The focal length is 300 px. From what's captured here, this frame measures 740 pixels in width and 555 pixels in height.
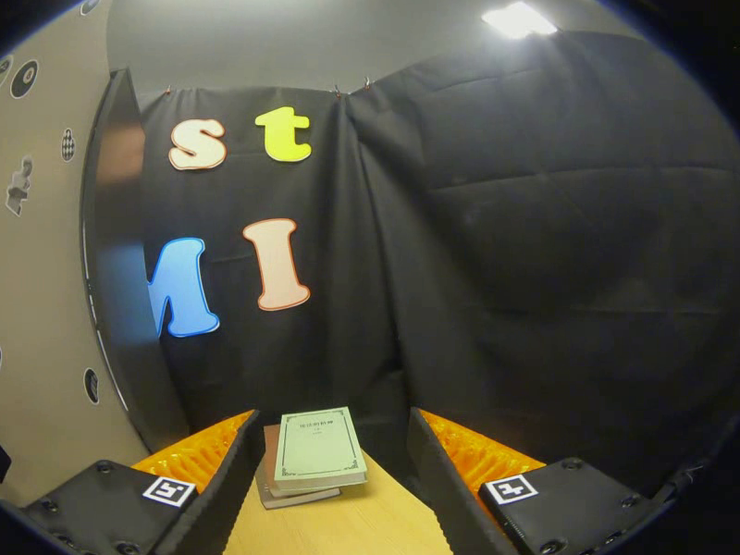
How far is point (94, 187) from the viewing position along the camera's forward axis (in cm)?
21.2

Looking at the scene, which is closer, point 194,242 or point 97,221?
point 97,221

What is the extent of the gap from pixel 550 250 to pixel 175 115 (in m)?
1.193

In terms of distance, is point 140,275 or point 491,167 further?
point 491,167

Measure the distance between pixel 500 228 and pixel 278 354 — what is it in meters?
0.722

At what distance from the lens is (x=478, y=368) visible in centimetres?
72.1

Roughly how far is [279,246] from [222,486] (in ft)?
2.696

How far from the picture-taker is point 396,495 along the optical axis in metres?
0.413

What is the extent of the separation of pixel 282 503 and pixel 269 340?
51.7cm

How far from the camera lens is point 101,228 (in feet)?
0.789

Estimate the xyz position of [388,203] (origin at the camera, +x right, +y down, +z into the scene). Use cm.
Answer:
(5.6, -24.2, 83.6)

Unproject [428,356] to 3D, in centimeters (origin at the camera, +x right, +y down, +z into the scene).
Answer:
(16.5, 24.3, 77.5)

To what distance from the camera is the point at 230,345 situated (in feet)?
2.436

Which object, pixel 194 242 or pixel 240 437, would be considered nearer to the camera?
pixel 240 437

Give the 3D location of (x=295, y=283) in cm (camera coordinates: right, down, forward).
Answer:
(-21.8, 1.9, 84.8)

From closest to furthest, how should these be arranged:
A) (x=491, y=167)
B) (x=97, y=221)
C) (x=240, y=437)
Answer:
(x=240, y=437)
(x=97, y=221)
(x=491, y=167)

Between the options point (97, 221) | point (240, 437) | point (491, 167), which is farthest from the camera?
point (491, 167)

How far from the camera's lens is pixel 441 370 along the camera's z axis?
2.507 feet

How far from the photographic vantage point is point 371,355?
0.874 m

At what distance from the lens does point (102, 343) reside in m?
0.227

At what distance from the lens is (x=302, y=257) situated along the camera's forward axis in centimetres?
86.4

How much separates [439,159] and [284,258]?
1.819ft

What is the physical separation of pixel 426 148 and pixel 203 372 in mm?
964
